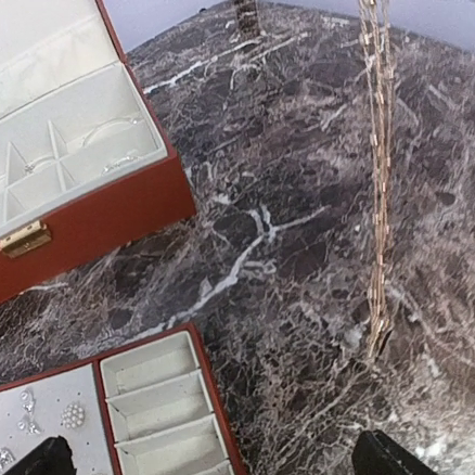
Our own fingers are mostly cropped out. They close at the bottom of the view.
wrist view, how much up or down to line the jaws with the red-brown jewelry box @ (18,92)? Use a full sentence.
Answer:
Viewed through the wrist-mounted camera, the red-brown jewelry box @ (18,92) is displaced vertically from the gripper's boresight by 11.5 centimeters up.
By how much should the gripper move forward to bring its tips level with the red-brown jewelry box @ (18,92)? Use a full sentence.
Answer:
Depth-wise, along the approach, the red-brown jewelry box @ (18,92) lies in front of the fingers by 29.8 centimeters.
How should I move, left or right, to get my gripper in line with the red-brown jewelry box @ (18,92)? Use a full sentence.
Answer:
The red-brown jewelry box @ (18,92) lies to the gripper's left.
